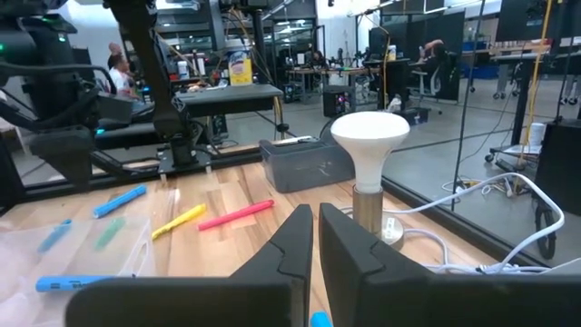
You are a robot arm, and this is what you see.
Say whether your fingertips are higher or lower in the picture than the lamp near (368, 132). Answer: Lower.
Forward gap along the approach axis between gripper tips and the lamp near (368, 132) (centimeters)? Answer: 23.2cm.
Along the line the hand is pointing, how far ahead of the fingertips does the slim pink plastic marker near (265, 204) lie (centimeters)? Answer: 37.2cm.
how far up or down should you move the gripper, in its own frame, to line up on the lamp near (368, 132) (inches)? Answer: Down: 1.1in.
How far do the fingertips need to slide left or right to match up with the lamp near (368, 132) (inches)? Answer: Right: 3.2in.
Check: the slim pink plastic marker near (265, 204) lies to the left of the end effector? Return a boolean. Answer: True
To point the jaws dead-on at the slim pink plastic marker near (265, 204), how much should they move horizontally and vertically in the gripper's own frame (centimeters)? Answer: Left: 5.1cm, down: 19.5cm.
